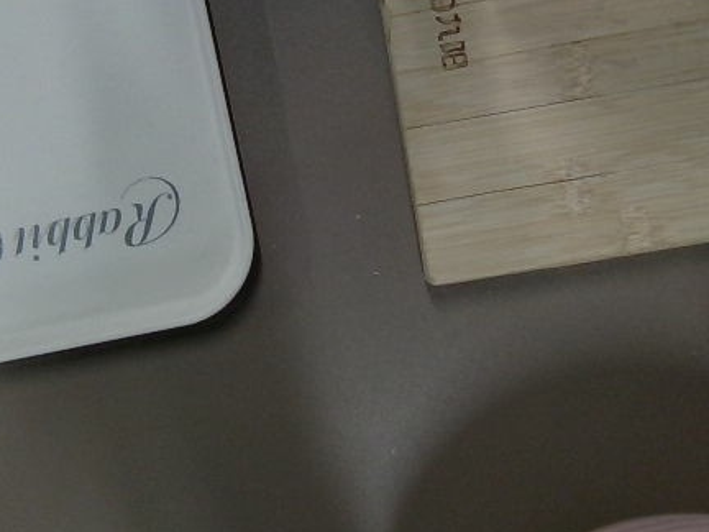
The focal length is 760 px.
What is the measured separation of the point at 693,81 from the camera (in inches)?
11.73

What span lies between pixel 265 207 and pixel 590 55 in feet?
0.472

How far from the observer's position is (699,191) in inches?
11.92

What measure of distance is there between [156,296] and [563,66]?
0.192m

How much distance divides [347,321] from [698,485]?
163 millimetres

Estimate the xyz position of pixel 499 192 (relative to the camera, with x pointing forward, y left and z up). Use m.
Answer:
(0.303, -0.057, 0.029)

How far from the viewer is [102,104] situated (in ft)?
1.029

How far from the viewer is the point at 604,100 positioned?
11.76 inches

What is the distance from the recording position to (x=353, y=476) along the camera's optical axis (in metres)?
0.332

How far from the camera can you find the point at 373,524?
33.4 cm

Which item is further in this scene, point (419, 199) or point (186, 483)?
point (186, 483)

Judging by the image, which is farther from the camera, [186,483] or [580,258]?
[186,483]

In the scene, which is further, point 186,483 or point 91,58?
point 186,483

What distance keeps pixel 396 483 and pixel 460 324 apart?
0.242ft

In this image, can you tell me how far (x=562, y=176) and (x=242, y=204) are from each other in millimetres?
130

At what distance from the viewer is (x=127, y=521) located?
334 millimetres

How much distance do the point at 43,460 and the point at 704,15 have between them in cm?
32.9

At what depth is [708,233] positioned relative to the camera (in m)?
0.305

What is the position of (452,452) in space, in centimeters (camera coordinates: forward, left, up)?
(33.1, -4.1, -7.9)

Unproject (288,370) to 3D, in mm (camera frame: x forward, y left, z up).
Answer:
(327, 29, -44)

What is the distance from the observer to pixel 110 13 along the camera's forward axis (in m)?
0.310
